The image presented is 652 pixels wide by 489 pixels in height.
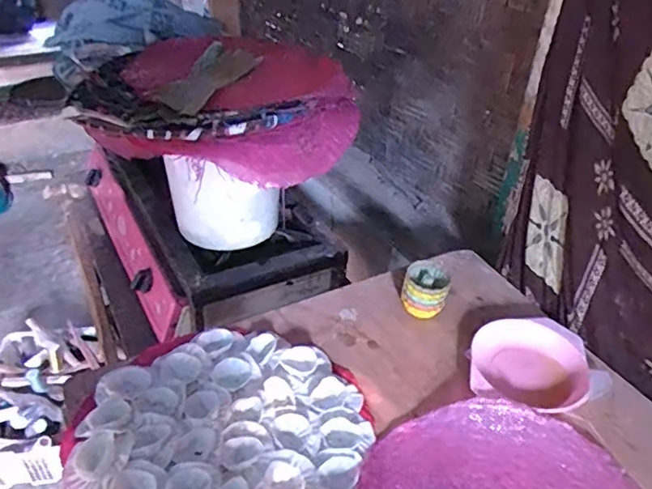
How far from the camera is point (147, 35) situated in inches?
46.25

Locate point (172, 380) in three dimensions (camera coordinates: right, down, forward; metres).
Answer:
(-0.183, 0.161, 0.662)

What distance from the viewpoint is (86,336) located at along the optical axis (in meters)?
1.831

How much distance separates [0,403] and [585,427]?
1.546 meters

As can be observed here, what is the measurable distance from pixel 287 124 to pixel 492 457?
0.513 m

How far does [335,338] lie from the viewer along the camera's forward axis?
2.512 feet

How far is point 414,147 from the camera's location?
129.8 cm

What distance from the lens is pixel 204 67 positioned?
97.8 centimetres

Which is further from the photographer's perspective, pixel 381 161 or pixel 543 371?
pixel 381 161

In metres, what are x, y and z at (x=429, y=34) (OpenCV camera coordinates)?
(0.216, -0.439, 1.165)

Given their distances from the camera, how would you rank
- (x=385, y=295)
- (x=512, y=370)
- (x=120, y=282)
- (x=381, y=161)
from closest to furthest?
(x=512, y=370), (x=385, y=295), (x=120, y=282), (x=381, y=161)

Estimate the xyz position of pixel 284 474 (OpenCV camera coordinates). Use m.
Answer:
(-0.043, 0.241, 0.586)

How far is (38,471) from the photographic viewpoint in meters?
1.532

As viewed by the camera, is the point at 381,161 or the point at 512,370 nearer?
the point at 512,370

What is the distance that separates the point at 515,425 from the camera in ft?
2.129

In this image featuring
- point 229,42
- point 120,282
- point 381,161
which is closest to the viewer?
point 229,42

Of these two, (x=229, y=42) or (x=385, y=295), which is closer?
(x=385, y=295)

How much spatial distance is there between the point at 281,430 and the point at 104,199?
2.949 ft

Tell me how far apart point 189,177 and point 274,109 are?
0.192 metres

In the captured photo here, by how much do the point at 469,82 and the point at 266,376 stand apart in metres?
0.739

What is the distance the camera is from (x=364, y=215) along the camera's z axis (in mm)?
1336

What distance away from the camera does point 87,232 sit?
132.4cm

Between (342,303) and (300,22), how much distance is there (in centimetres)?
114.6
